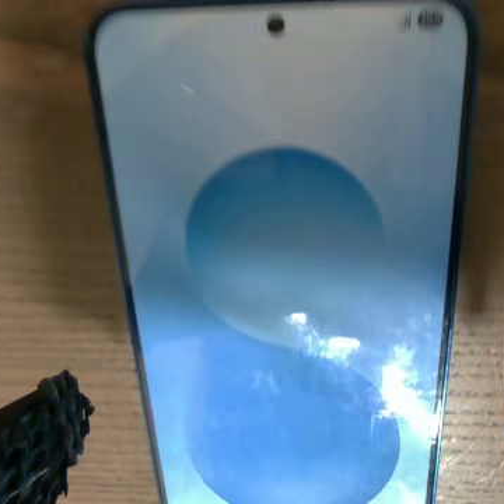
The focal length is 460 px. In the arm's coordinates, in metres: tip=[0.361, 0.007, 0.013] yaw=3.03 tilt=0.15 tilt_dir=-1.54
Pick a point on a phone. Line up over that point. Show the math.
Phone: pixel (282, 107)
Where the gripper would land: (294, 369)
Error right in the image ≈ -0.003 m
Error up in the image ≈ 0.061 m
Image right, in the arm's axes = (cos(yaw), sin(yaw)) = (cos(3.03), sin(3.03)) = (-0.994, 0.111)
Image up, in the arm's axes = (-sin(yaw), cos(yaw)) = (-0.111, -0.994)
Move = error right * image right + error up * image up = -0.003 * (-0.994, 0.111) + 0.061 * (-0.111, -0.994) = (-0.004, -0.061) m
Goal = tip + move = (0.361, 0.007) + (-0.004, -0.061) = (0.357, -0.054) m
Length of the move = sqrt((-0.004)^2 + (-0.061)^2) = 0.061 m
Lined up to begin with (within 0.02 m)? 0.061 >= 0.02, so no
